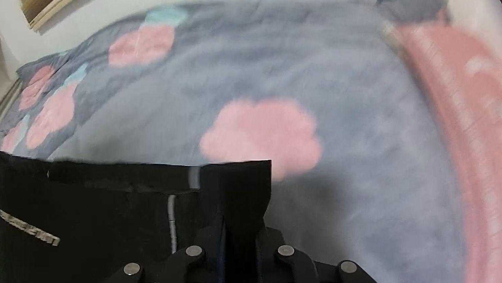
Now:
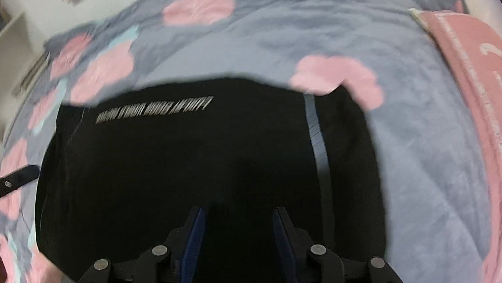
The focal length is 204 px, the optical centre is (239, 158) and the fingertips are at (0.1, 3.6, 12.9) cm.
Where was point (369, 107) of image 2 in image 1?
[295, 173]
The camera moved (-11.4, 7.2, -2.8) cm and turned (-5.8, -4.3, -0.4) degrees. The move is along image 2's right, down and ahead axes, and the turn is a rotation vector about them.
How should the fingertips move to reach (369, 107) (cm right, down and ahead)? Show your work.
Match in image 1: (295, 173)
Lens distortion: too large to triangulate
Depth by eye ≈ 26.4 cm
Right of the camera ≈ 20.3 cm
Down from the camera ≈ -8.0 cm
Offset = (right, down, depth) - fingertips = (20.3, -8.0, 26.4) - (0.1, 3.6, 12.9) = (20.2, -11.6, 13.5) cm
If I closed now, would that point be between the fingertips? no
